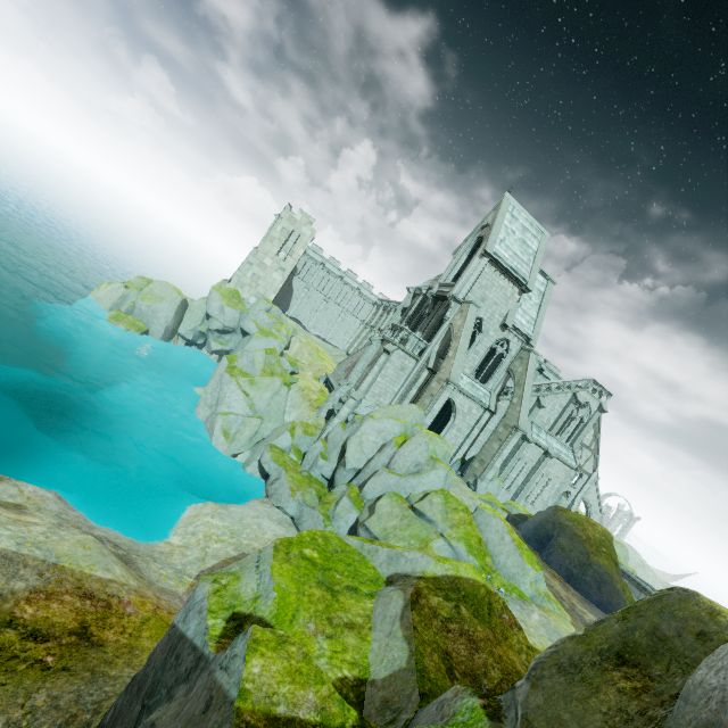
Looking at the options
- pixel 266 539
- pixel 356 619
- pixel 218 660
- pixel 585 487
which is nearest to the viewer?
pixel 218 660

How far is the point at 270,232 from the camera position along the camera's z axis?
4562 cm

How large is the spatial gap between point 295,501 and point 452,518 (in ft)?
30.7

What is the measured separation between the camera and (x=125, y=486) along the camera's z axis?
19.9m

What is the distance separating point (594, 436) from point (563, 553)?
978 inches

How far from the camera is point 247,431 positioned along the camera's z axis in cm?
2709

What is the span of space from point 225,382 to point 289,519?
1171cm

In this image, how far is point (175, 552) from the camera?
15.3 meters

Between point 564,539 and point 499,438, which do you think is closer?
point 564,539

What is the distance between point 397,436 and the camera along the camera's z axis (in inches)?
896

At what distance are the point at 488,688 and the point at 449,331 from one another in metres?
25.5

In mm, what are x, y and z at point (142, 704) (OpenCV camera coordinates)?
(-2806, 4321, 4617)

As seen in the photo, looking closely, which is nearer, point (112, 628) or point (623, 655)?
point (623, 655)

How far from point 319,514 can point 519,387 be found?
18.3m

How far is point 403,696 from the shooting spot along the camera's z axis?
156 inches

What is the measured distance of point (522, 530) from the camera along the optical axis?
77.3 feet

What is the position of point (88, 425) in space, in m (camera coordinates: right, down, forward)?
(-18.74, 4.21, 24.73)

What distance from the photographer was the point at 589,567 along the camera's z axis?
63.4 feet

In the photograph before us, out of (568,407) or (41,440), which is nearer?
(41,440)

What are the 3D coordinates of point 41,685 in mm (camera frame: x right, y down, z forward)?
(-5329, 5311, 6016)

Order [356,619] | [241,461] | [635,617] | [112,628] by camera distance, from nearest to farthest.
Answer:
[635,617], [356,619], [112,628], [241,461]

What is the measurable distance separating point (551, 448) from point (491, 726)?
3474 cm

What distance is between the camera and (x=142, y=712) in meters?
4.48
